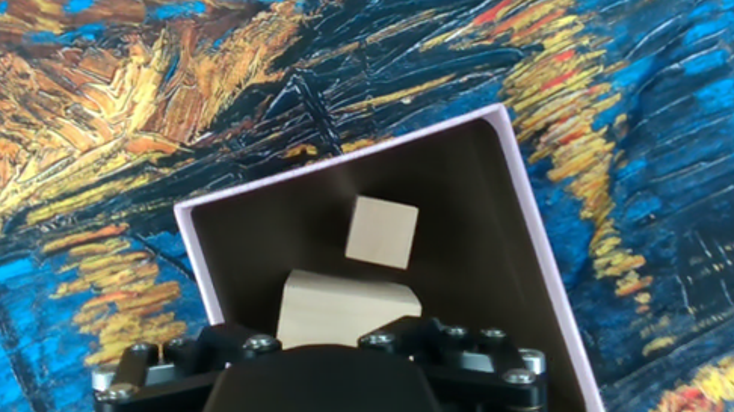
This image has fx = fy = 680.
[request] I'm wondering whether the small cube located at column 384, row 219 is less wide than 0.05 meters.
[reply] yes
